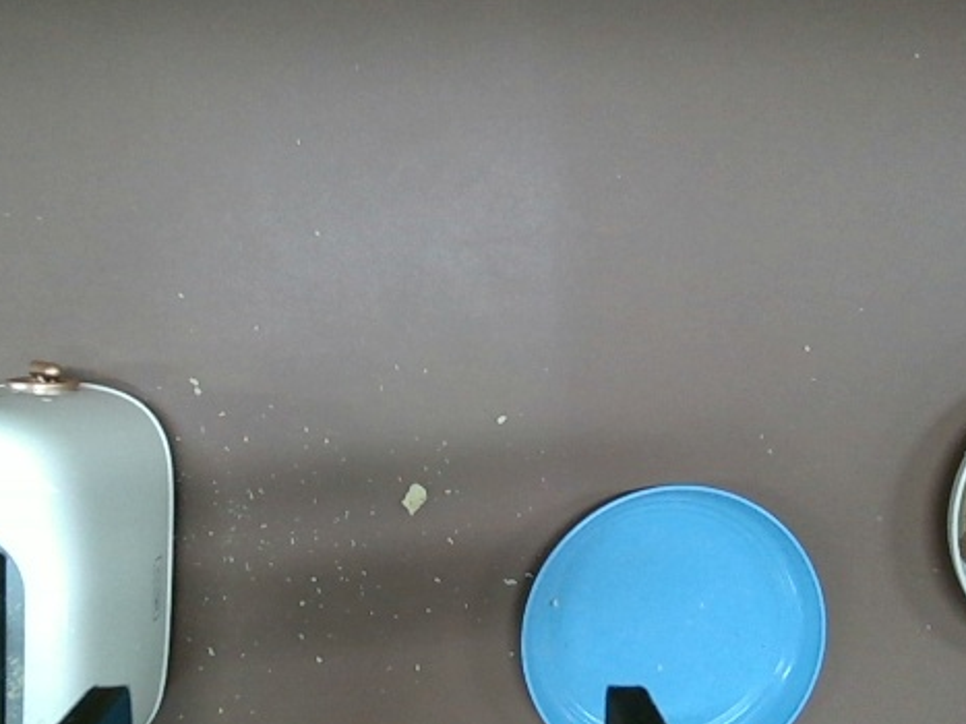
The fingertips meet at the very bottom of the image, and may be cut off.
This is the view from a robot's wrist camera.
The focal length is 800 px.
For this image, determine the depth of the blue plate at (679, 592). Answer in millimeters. That's 526 millimetres.
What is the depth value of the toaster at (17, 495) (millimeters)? The depth is 347 millimetres.
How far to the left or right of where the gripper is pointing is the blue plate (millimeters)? It's 179 millimetres to the right.
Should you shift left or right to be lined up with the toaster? Left, judging by the image.
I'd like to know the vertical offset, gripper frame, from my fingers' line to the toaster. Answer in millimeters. 5 millimetres up in the tool frame.
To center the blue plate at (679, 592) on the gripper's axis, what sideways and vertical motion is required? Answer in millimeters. It's 179 millimetres to the right and 96 millimetres down.
